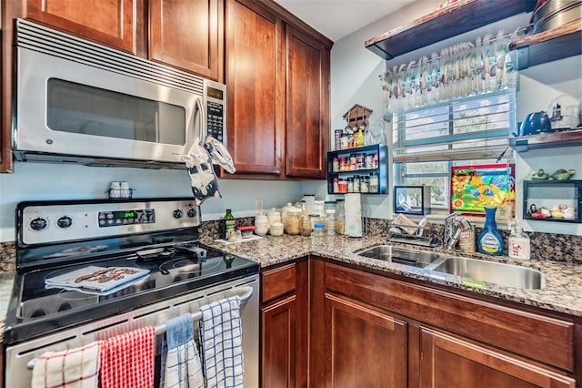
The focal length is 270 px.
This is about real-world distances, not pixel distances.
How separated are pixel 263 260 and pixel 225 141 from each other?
0.68 metres

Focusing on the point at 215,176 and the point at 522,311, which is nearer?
the point at 522,311

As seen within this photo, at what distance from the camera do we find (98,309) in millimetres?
821

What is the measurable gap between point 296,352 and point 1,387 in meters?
1.16

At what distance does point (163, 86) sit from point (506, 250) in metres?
1.89

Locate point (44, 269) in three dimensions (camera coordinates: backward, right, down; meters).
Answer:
(-1.19, -1.07, 0.33)

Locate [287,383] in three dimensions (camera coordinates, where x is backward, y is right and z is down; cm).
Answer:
(-144, -2, 100)

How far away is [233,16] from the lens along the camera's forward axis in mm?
1586

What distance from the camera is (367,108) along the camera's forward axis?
79.3 inches

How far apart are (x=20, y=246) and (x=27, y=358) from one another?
2.18 ft

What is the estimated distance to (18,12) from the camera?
3.18 ft

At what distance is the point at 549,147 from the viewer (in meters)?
1.31

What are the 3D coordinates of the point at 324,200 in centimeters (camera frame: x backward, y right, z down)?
(-227, 28, 6)

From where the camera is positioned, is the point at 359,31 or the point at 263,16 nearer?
the point at 263,16

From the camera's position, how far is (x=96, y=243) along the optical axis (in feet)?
4.33

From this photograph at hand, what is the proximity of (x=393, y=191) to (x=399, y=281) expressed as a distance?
821 mm

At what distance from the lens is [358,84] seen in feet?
6.81

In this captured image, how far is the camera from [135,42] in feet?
4.01

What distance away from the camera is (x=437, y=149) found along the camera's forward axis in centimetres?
174

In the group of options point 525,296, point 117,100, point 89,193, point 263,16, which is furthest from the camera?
point 263,16

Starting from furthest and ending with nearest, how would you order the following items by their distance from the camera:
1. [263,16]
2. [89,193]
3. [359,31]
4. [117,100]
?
[359,31] → [263,16] → [89,193] → [117,100]

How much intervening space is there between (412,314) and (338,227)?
900mm

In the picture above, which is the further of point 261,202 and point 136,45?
point 261,202
